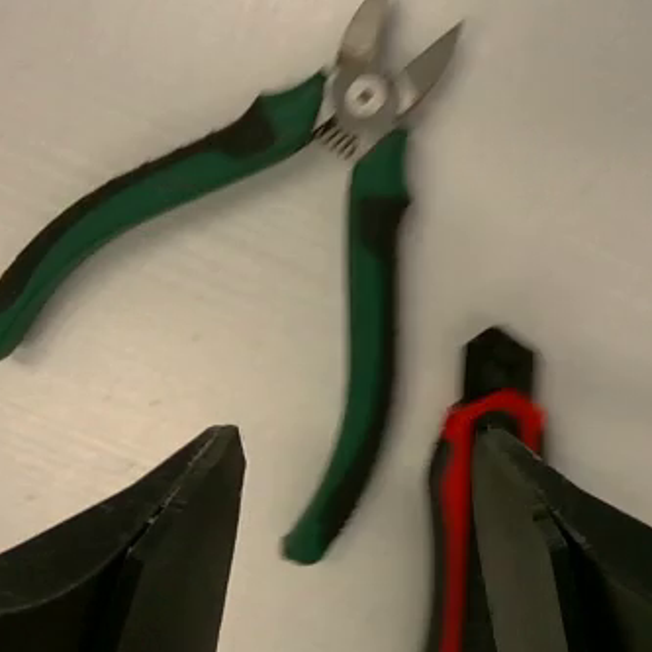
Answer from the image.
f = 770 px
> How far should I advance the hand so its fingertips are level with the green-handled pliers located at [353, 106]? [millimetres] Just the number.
93
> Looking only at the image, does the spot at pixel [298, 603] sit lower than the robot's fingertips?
yes
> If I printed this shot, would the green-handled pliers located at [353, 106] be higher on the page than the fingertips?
yes
